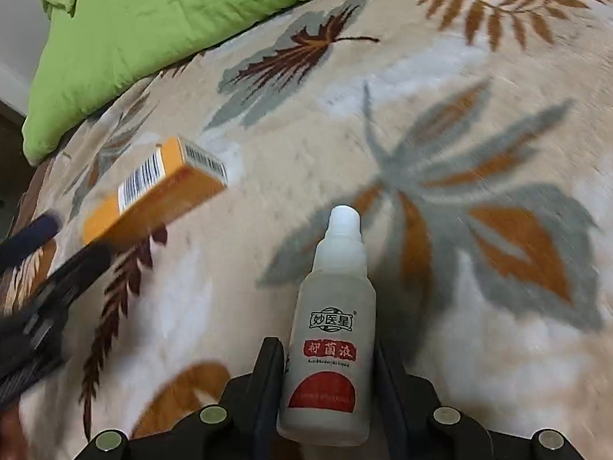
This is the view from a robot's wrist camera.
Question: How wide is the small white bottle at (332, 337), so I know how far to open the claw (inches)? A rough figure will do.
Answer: 1 in.

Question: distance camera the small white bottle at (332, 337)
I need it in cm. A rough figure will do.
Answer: 10 cm.

